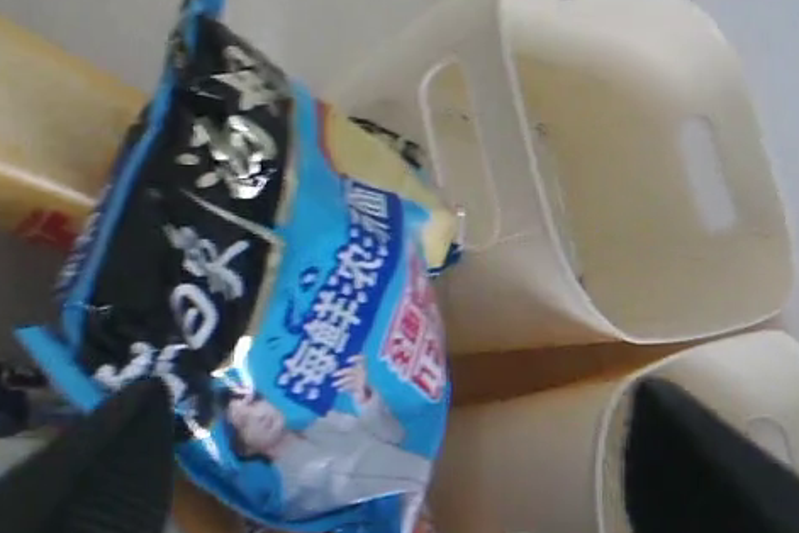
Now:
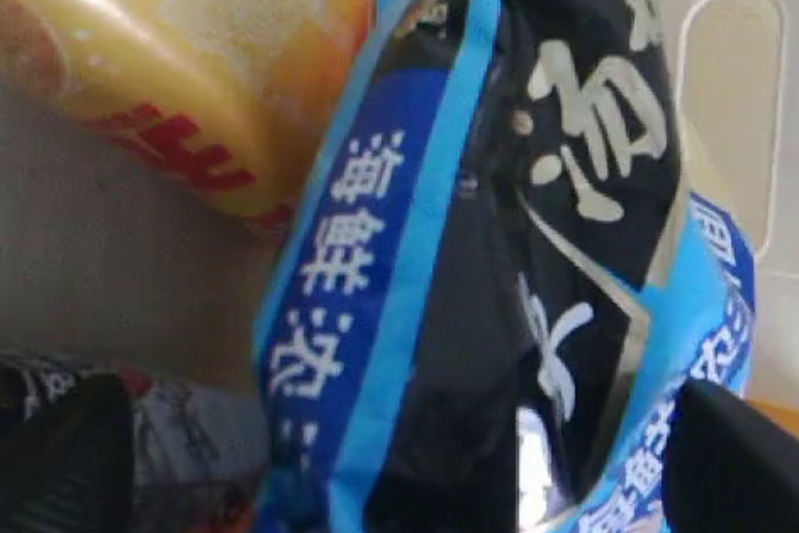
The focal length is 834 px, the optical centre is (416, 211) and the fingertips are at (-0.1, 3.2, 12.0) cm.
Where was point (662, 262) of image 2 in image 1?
[287, 212]
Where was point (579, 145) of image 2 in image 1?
[226, 164]
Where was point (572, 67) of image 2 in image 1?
[214, 126]
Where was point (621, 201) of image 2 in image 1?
[255, 186]
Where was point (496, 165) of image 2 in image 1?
[162, 179]
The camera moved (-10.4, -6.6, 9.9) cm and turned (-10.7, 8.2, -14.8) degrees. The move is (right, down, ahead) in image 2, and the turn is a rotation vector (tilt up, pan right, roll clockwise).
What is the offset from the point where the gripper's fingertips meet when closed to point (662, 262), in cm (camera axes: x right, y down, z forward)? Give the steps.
Match in image 1: (287, 212)
Lens distortion: small
With the camera's turn undone = (287, 212) rotated by (10.7, -8.2, 14.8) degrees = (183, 2)
Disparity in x = 183 - 662 = -479 px
Pixels from centre = 183 - 416 = -233 px
Depth = (focal length * move right - pixels from centre * move ahead) / disparity = (834 * (-10.4) - (-233) * 9.9) / (-479) = (-8673.6 - (-2306.7)) / (-479) = -6366.9 / (-479) = 13.3 cm
Right of the camera = (x - centre x) * depth / focal length = (662 - 416) * 13.3 / 834 = 3.9 cm
Down from the camera = (y - centre y) * depth / focal length = (262 - 211) * 13.3 / 834 = 0.8 cm
From the fingertips = (right, down, depth) - fingertips = (3.9, 0.8, 13.3) - (-0.1, 3.2, 12.0) = (4.0, -2.4, 1.3) cm
Between the fingers? no
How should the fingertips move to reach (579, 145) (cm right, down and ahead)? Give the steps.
Match in image 1: (226, 164)
Lens distortion: small
With the camera's turn undone = (226, 164) rotated by (10.7, -8.2, 14.8) degrees = (128, -68)
Disparity in x = 128 - 579 = -451 px
Pixels from centre = 128 - 416 = -288 px
Depth = (focal length * move right - pixels from centre * move ahead) / disparity = (834 * (-10.4) - (-288) * 9.9) / (-451) = (-8673.6 - (-2851.2)) / (-451) = -5822.4 / (-451) = 12.9 cm
Right of the camera = (x - centre x) * depth / focal length = (579 - 416) * 12.9 / 834 = 2.5 cm
Down from the camera = (y - centre y) * depth / focal length = (145 - 211) * 12.9 / 834 = -1.0 cm
From the fingertips = (right, down, depth) - fingertips = (2.5, -1.0, 12.9) - (-0.1, 3.2, 12.0) = (2.6, -4.2, 0.9) cm
Between the fingers? no
